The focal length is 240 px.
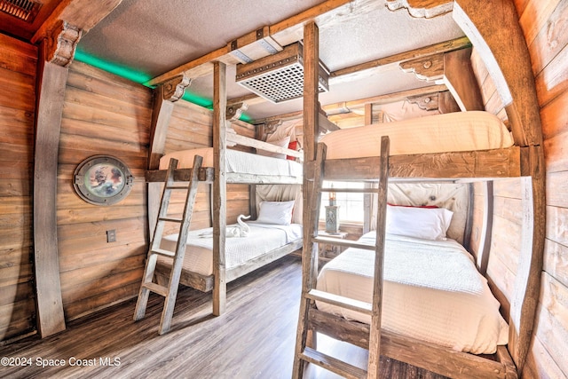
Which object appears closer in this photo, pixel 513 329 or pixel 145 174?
pixel 513 329

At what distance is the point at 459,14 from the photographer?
113 cm

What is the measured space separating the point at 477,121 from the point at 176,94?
2.56m

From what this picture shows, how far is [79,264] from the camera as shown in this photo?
2.24m

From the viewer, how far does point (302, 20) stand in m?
1.59

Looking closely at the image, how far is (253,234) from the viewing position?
10.3ft

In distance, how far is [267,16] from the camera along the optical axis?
164cm

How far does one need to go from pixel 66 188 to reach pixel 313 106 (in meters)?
2.32

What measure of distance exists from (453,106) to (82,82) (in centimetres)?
385

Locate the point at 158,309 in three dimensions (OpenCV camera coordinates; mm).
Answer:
(-1238, 1181, 2350)

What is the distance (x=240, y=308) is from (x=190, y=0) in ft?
8.27

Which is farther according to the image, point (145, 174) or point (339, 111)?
point (339, 111)

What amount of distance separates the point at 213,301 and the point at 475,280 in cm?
208

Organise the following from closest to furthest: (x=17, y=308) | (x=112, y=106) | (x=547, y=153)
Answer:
1. (x=547, y=153)
2. (x=17, y=308)
3. (x=112, y=106)

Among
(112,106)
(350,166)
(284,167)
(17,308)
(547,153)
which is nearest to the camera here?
(547,153)

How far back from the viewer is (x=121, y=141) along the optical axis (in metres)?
2.53

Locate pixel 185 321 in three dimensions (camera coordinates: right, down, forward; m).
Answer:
(-0.88, 1.18, 2.12)

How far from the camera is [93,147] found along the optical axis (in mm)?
2328

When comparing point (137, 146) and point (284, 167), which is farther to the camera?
point (284, 167)

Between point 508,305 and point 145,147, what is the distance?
11.2 ft

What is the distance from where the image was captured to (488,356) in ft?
4.11

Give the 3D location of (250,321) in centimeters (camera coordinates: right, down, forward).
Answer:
(-30, 118, 213)

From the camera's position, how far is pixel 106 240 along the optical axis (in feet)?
7.95
